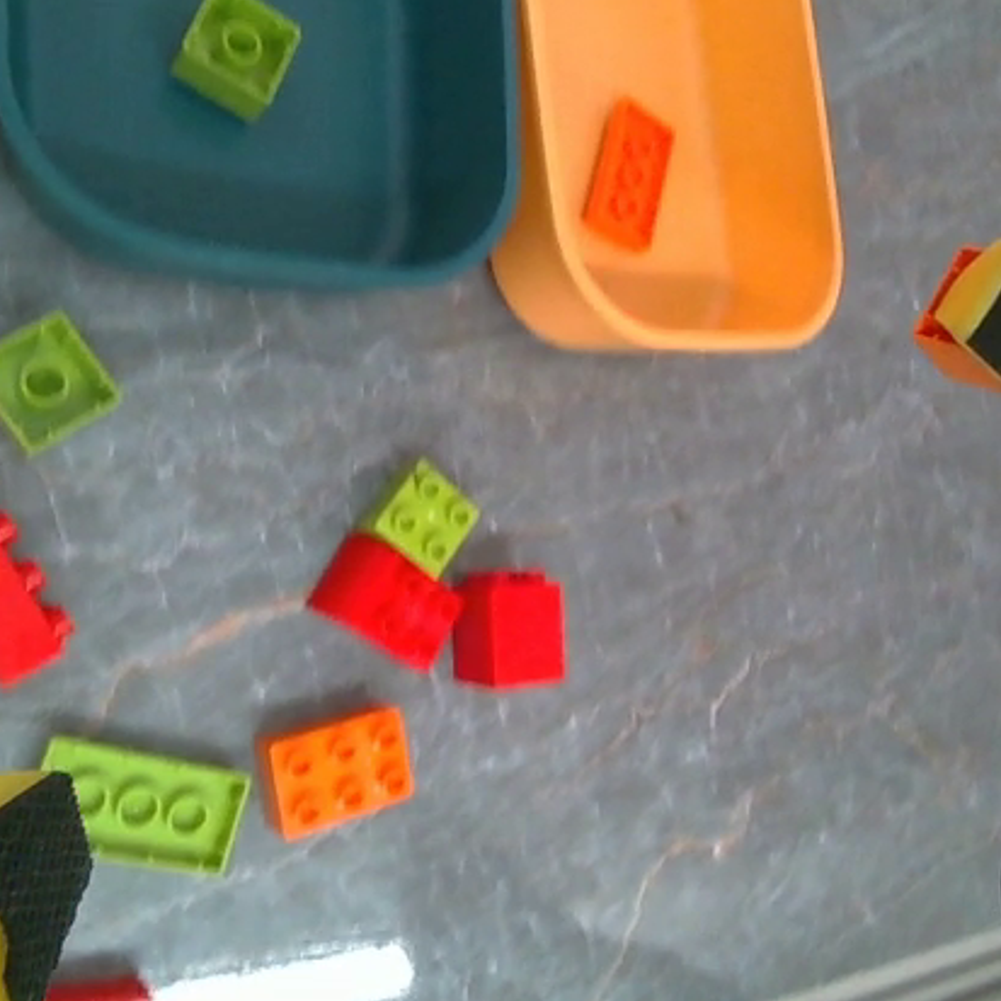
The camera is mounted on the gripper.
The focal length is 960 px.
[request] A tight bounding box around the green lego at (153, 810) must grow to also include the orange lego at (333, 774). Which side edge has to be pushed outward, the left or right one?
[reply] Right.
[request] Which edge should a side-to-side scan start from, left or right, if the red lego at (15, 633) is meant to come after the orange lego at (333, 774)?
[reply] Right.
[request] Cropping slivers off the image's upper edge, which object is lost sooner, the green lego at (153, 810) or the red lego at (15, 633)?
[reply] The red lego.
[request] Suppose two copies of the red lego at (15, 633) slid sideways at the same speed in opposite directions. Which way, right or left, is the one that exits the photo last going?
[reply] Right.
